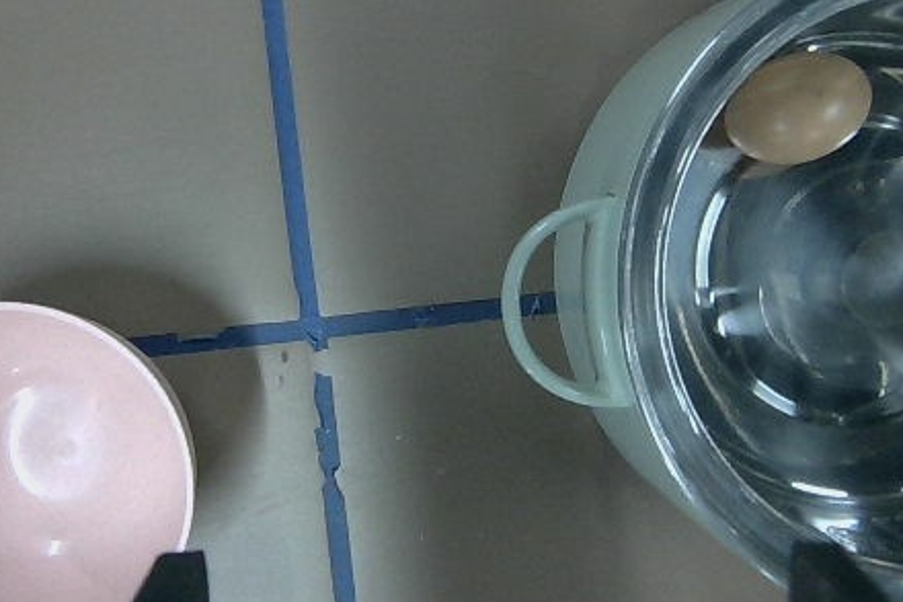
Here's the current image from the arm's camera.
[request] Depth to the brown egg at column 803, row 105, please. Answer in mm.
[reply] Around 386 millimeters
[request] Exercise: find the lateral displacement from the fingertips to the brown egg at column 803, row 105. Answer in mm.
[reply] Right by 144 millimeters
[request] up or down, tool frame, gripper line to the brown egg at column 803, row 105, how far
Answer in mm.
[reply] Up by 84 millimeters
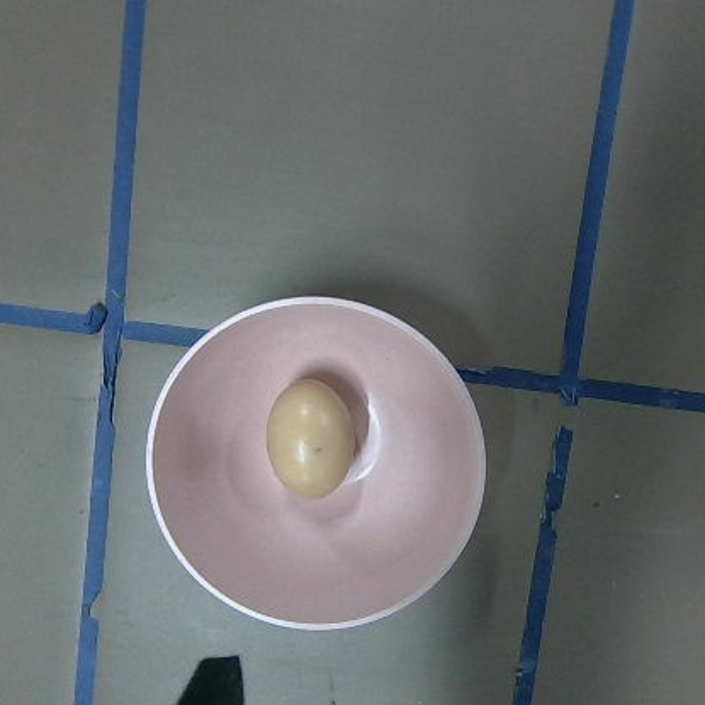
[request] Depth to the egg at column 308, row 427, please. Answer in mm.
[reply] Around 361 millimeters
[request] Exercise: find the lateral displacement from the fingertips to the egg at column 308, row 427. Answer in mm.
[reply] Left by 63 millimeters
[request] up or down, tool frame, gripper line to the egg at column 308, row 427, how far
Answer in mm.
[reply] Up by 20 millimeters
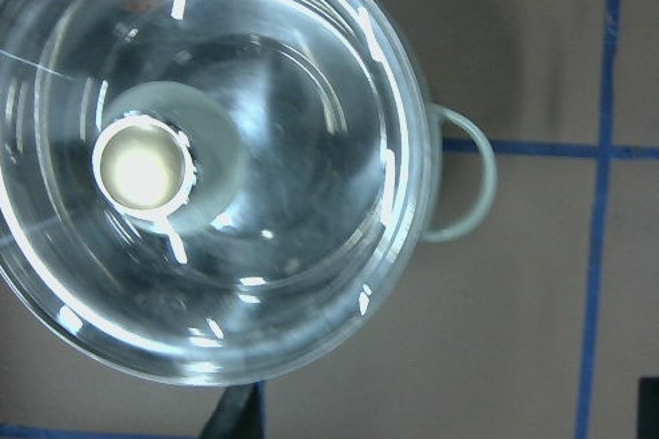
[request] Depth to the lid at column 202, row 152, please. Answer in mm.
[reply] Around 270 millimeters
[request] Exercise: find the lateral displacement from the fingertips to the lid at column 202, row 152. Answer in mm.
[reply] Left by 99 millimeters
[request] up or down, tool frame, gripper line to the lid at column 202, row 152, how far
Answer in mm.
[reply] Up by 56 millimeters
